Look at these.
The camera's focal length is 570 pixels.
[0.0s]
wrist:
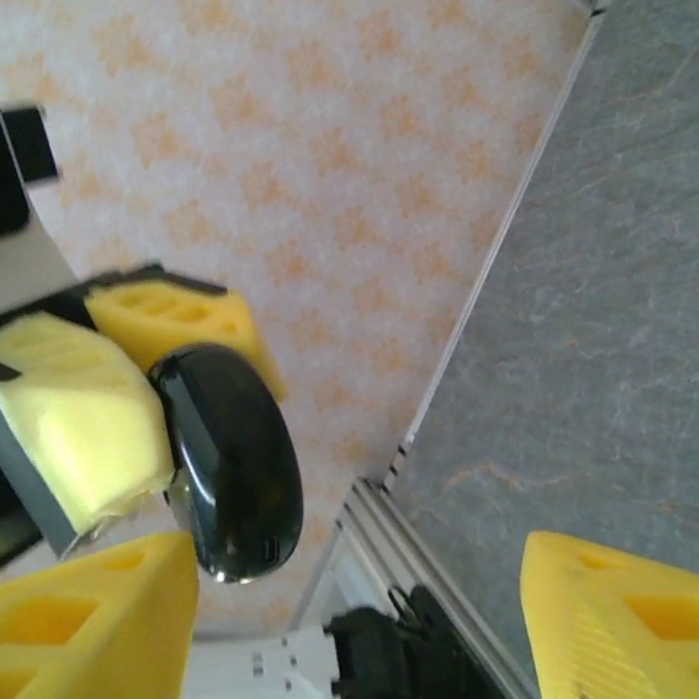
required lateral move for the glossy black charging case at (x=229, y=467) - left
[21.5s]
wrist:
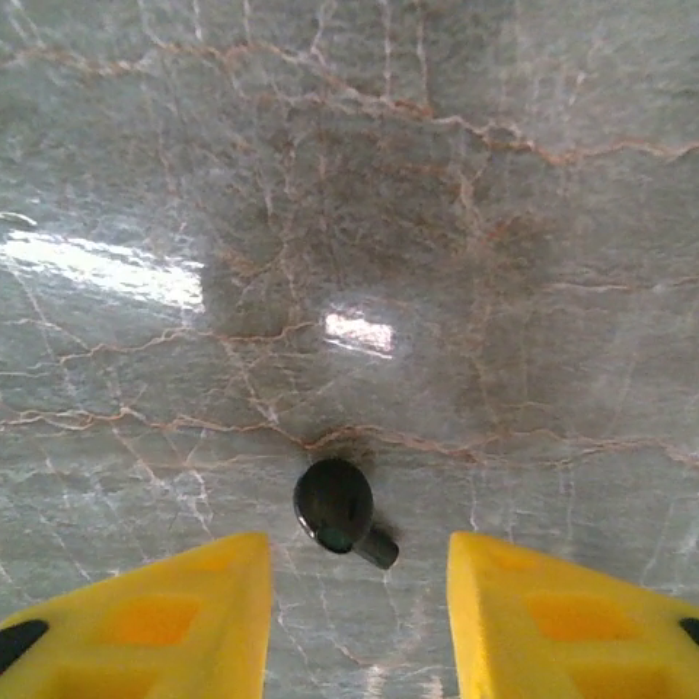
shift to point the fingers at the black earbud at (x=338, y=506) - 0.1in left, 0.2in up
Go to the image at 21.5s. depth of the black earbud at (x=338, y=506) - 3.8in
